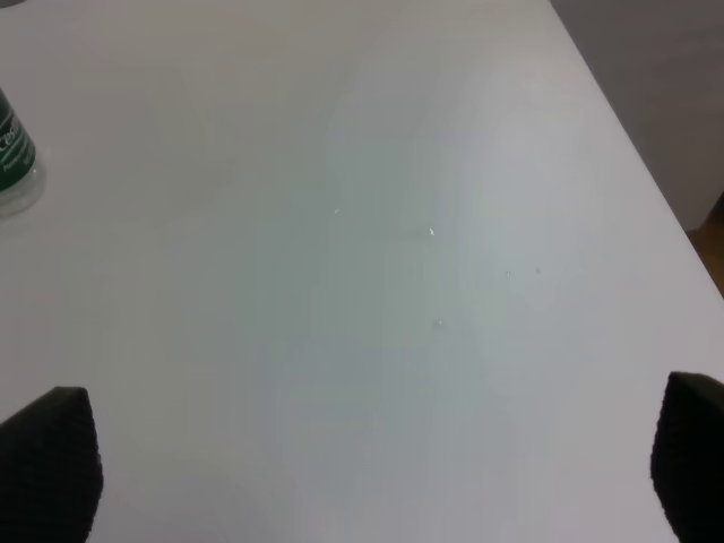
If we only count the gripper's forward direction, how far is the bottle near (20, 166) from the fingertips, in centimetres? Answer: 34.4 centimetres
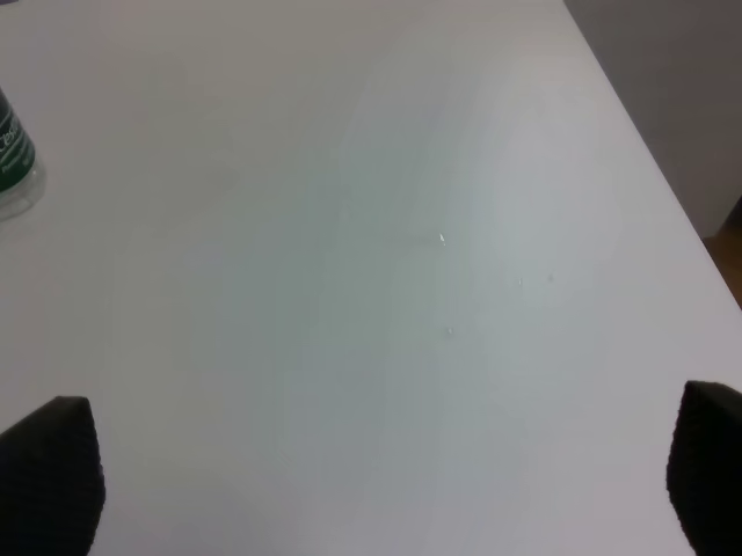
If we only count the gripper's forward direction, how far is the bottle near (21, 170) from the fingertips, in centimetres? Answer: 34.3 centimetres
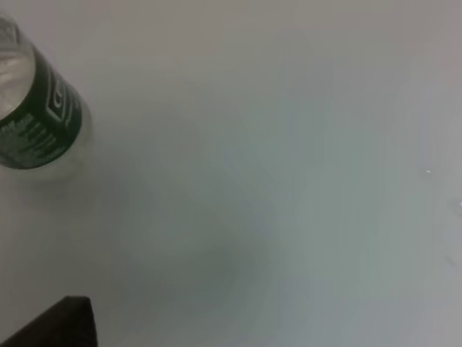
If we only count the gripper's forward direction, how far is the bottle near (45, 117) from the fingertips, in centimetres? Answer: 15.0 centimetres
